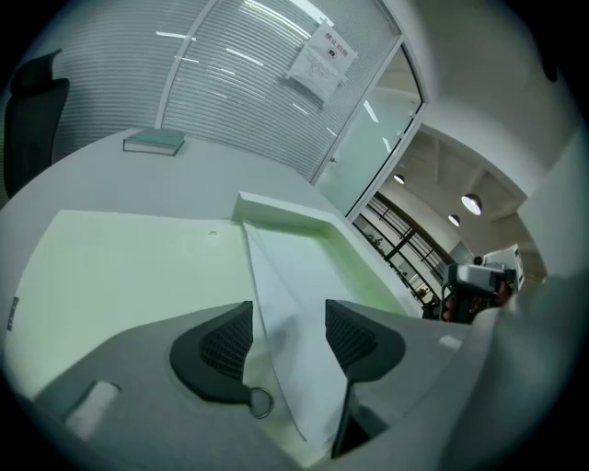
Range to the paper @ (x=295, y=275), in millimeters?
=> Roughly 205 millimeters.
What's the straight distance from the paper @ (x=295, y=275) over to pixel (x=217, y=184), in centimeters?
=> About 28.1 centimeters apart.
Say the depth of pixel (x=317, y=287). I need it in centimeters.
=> Maybe 20.5 centimeters.
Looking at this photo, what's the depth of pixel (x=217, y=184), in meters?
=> The camera is 0.305 meters from pixel (x=217, y=184).
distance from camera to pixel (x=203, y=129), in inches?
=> I'd say 21.5 inches.
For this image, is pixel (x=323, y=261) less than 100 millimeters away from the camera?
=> No.
